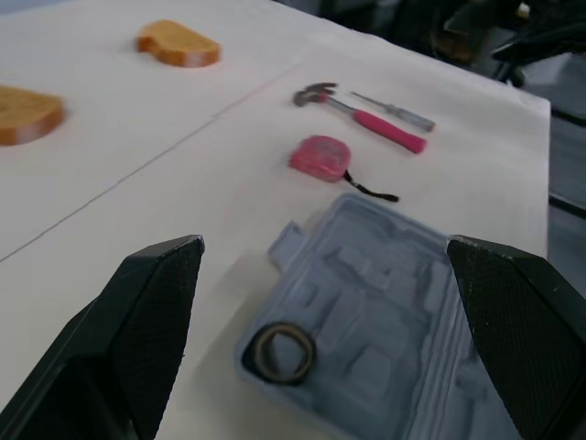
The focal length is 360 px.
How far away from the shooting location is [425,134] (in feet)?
1.58

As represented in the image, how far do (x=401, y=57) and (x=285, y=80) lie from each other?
0.920 ft

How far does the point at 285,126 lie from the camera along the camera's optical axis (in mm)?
445

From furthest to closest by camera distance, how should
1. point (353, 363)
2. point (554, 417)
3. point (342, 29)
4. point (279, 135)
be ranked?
point (342, 29)
point (279, 135)
point (353, 363)
point (554, 417)

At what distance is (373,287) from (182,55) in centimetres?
41.3

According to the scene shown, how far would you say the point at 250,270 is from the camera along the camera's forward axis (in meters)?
0.29

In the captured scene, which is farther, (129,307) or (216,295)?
(216,295)

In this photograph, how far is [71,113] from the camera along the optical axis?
40.2cm

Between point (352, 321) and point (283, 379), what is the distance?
0.07 metres

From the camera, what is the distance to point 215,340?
0.24 meters

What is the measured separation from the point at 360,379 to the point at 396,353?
35mm

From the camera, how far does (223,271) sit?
28.2cm

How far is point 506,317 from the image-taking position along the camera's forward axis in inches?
2.99

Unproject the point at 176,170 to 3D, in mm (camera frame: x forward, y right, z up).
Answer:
(360, -116, 48)

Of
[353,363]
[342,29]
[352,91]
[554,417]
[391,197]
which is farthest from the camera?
[342,29]

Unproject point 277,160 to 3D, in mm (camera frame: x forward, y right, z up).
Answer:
(393, -16, 63)

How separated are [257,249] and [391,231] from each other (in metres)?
0.12

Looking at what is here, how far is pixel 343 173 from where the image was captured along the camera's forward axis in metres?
0.38

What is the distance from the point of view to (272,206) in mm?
342

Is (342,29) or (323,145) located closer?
(323,145)

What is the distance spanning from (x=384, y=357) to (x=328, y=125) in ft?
1.00

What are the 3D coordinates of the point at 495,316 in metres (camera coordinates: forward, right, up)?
(0.080, 0.046, -0.022)

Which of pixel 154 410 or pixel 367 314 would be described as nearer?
pixel 154 410
